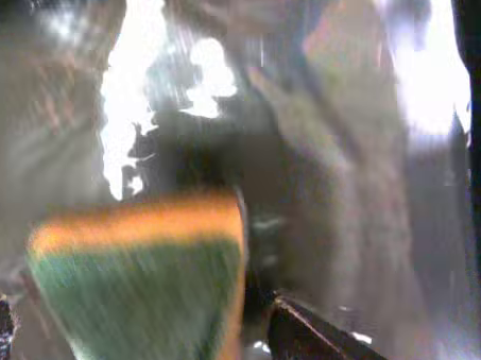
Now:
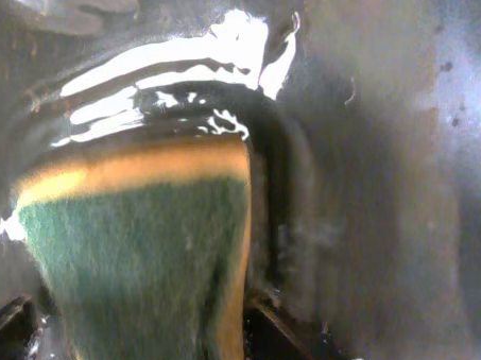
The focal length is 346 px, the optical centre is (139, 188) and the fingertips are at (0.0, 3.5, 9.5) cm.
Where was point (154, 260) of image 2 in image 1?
[157, 316]
